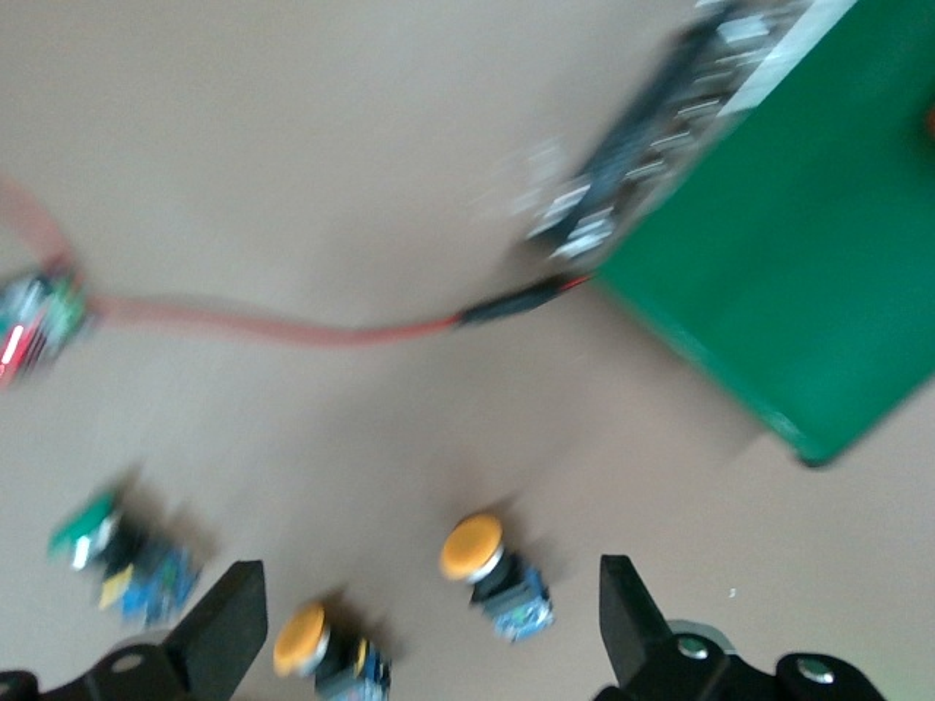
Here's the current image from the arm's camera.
Question: Where does the small circuit board near (38,323) sit relative to the end effector, in its frame, along all three axes?
[A] left by 21 centimetres / down by 7 centimetres / forward by 13 centimetres
[B] left by 21 centimetres / up by 7 centimetres / forward by 13 centimetres
[C] right by 21 centimetres / up by 7 centimetres / forward by 13 centimetres
[D] right by 21 centimetres / down by 7 centimetres / forward by 13 centimetres
Answer: B

